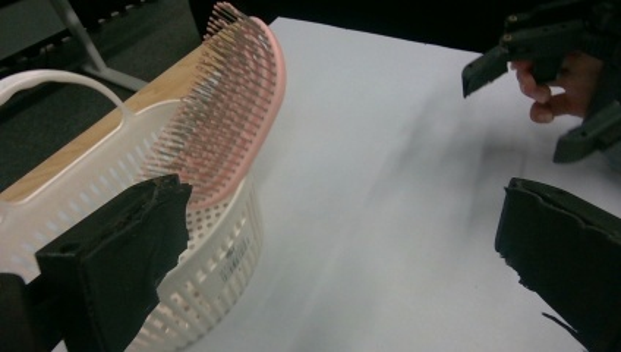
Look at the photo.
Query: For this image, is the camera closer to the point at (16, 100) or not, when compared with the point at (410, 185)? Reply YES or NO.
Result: NO.
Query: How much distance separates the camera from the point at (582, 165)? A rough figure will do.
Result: 0.31 metres.
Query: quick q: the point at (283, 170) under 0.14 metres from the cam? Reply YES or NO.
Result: NO.
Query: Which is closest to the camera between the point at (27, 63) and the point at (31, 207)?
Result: The point at (31, 207).
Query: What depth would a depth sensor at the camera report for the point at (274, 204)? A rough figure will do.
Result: 0.30 metres.
